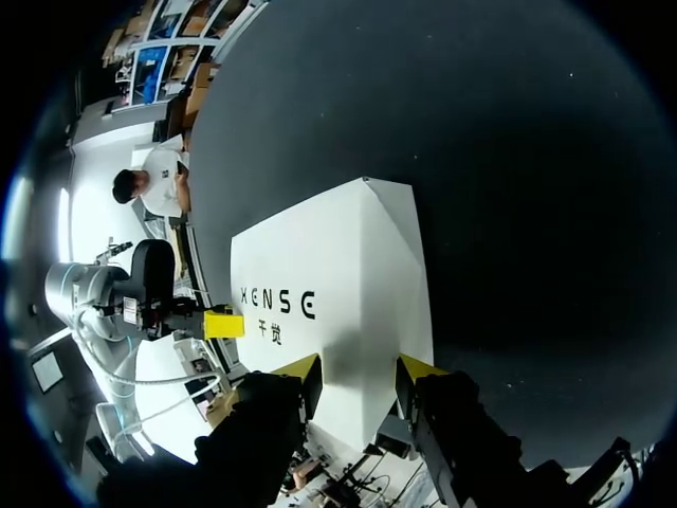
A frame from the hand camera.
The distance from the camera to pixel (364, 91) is 11.9 centimeters.
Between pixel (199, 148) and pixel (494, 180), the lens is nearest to pixel (494, 180).
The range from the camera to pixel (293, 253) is 12.3 centimeters.
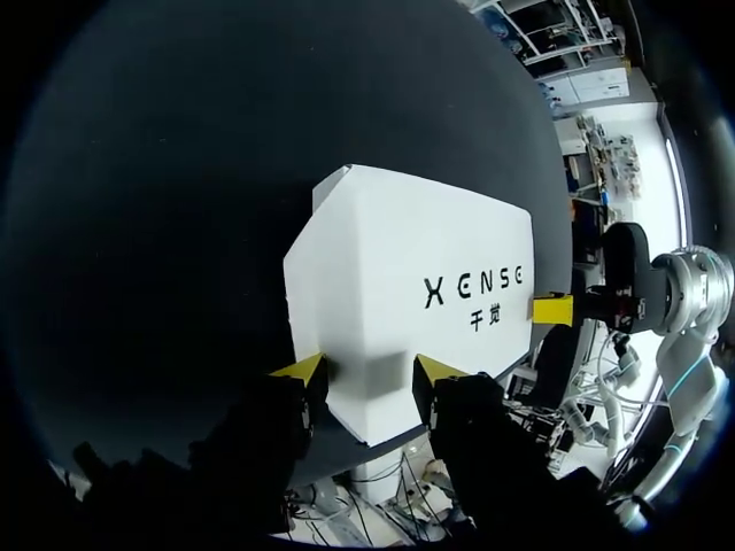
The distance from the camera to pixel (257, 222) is 11.4 centimeters.
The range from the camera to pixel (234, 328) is 11.0 centimeters.
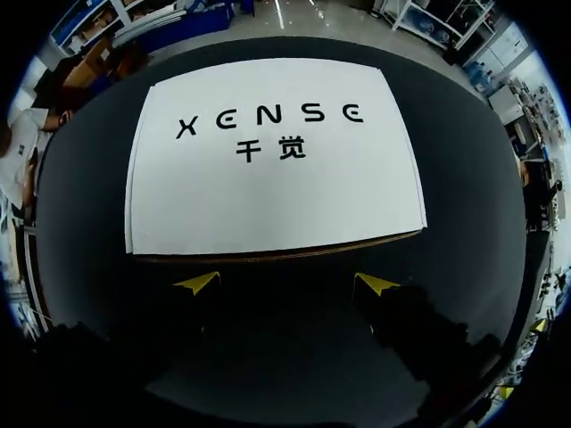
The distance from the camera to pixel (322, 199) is 9.6 centimeters.
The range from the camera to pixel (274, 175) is 9.6 centimeters.
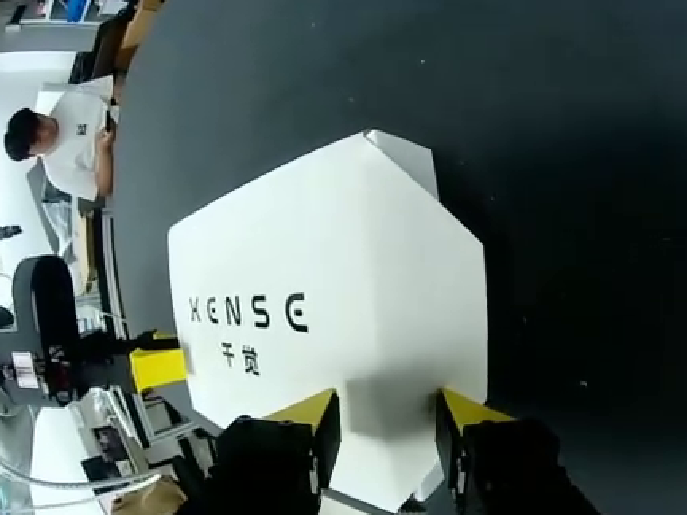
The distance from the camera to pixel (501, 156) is 11.5 centimeters.
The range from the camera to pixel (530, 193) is 10.9 centimeters.
